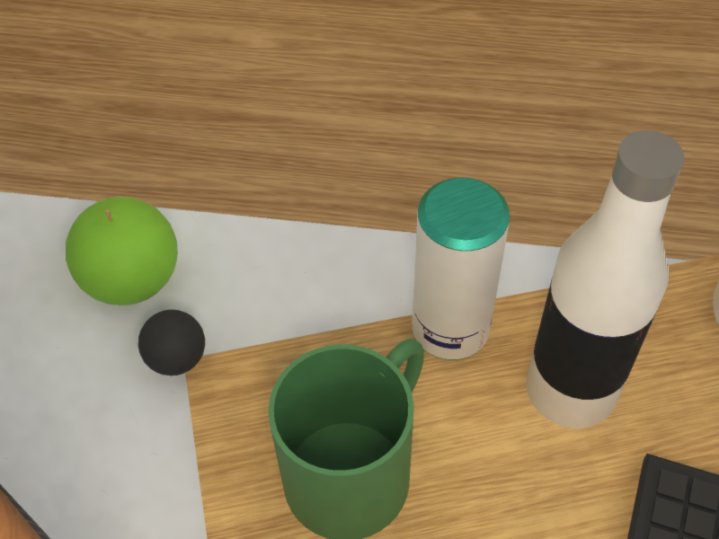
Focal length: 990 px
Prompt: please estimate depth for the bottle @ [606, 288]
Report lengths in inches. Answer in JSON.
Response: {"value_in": 20.1}

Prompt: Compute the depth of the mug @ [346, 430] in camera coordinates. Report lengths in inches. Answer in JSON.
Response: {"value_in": 24.8}

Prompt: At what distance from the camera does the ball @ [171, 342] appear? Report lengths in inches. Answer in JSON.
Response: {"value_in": 24.7}

